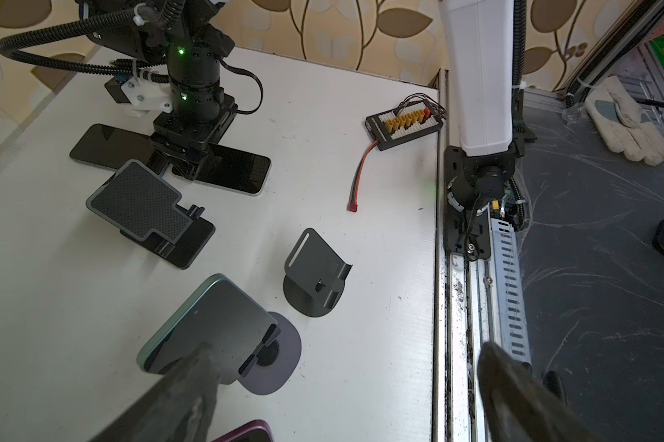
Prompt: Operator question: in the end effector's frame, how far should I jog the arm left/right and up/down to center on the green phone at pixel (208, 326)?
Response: Left 10.8 cm and down 9.3 cm.

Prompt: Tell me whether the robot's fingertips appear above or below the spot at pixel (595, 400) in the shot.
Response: Above.

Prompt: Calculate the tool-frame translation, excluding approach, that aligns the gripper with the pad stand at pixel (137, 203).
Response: Left 24.5 cm and down 6.7 cm.

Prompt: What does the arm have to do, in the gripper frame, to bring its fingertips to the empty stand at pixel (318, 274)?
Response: Left 3.7 cm, down 14.2 cm and forward 19.9 cm.

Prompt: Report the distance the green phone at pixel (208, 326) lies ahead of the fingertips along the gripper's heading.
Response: ~8.9 cm.

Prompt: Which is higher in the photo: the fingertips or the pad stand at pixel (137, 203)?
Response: The pad stand at pixel (137, 203).

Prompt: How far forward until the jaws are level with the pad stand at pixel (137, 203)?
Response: ~22.5 cm.

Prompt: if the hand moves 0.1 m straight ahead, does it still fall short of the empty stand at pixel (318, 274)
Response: Yes.

